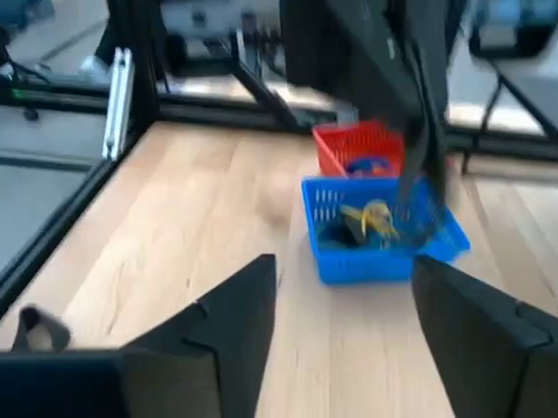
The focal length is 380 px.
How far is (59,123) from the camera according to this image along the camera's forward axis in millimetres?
2227

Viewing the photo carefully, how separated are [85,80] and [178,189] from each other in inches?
12.76

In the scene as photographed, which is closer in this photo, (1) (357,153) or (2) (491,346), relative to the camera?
(2) (491,346)

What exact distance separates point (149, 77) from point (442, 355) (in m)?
0.58

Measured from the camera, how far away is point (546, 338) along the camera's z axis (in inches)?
2.25

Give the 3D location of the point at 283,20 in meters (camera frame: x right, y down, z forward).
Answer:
(0.002, -0.072, 0.144)

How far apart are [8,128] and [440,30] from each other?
8.580 feet

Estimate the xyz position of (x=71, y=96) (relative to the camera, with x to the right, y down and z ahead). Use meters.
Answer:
(-0.326, -0.177, 0.625)

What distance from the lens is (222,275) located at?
1.262 feet

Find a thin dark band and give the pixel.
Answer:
[429, 174]

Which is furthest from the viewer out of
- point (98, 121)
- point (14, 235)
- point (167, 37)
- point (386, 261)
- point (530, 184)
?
point (14, 235)

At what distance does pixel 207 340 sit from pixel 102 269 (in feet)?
1.20

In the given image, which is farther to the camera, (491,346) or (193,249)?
(193,249)

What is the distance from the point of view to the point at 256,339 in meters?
0.08

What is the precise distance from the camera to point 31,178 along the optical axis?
186.6 centimetres

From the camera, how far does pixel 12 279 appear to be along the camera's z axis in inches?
14.64

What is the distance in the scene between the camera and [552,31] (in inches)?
6.33

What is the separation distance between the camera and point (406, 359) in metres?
0.32
